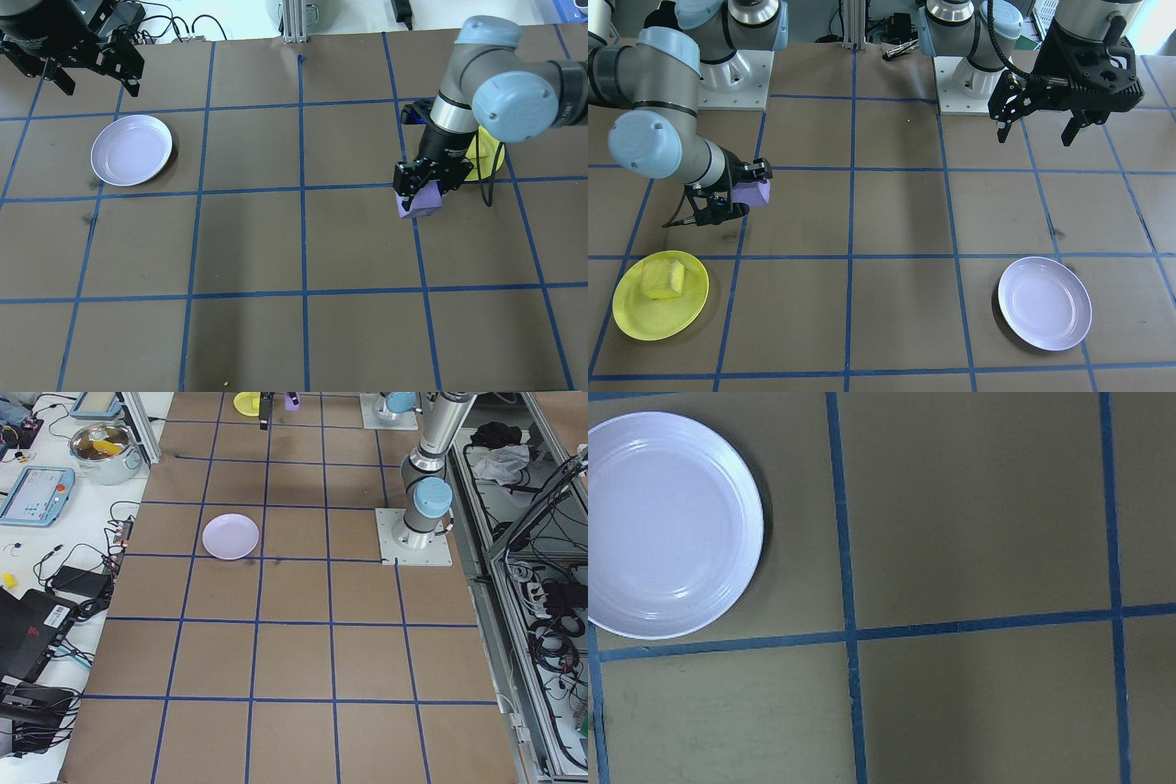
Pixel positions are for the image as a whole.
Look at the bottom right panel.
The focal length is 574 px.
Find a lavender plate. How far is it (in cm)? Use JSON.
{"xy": [654, 525], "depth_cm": 52.4}
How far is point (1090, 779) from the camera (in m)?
0.523
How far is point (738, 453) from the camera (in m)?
0.523
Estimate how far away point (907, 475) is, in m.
0.518
